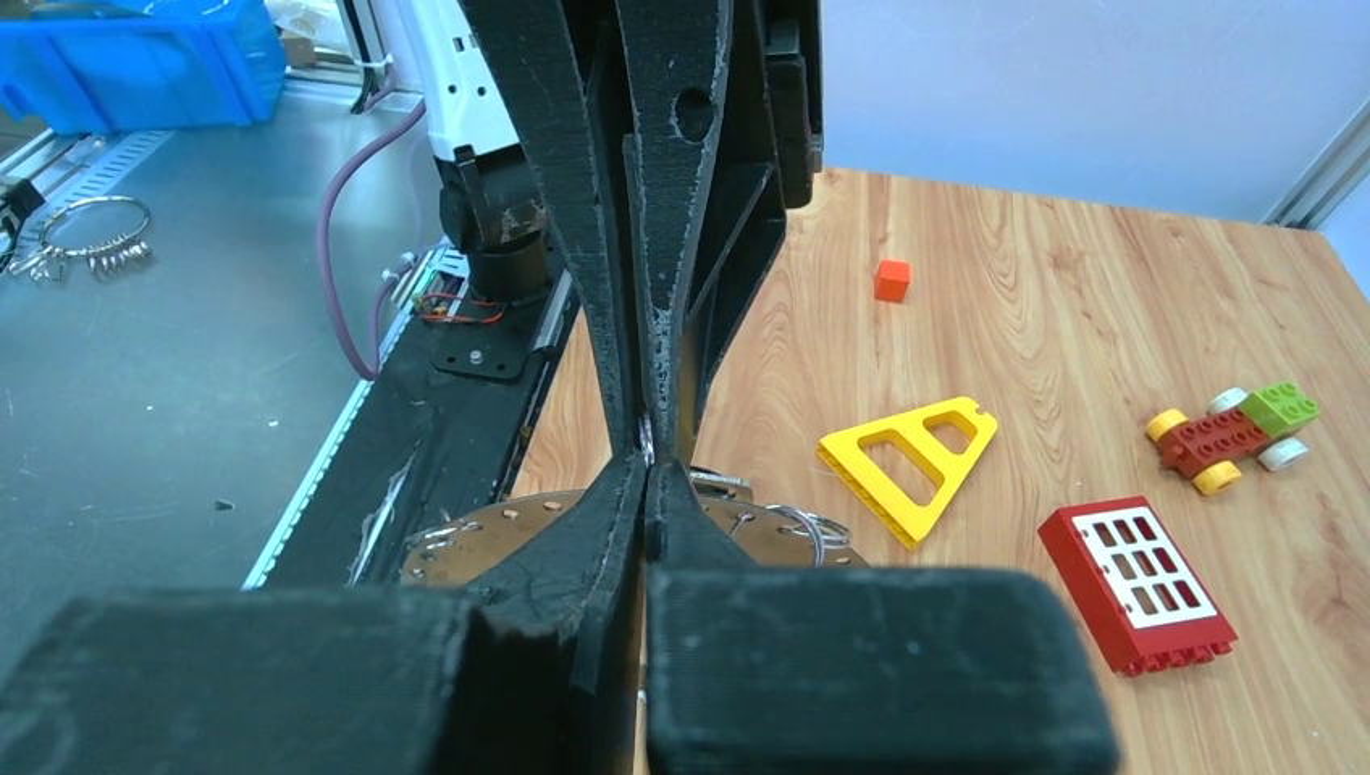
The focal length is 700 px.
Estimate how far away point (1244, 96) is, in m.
0.67
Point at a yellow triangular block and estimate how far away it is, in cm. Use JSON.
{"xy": [910, 517], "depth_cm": 45.9}
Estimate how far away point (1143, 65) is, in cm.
65.9
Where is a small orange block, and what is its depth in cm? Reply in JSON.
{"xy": [892, 275], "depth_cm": 59.8}
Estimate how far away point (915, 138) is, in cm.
75.1
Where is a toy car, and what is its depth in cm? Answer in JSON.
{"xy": [1252, 420], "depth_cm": 50.2}
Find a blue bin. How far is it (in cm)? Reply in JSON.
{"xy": [178, 68], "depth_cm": 68.8}
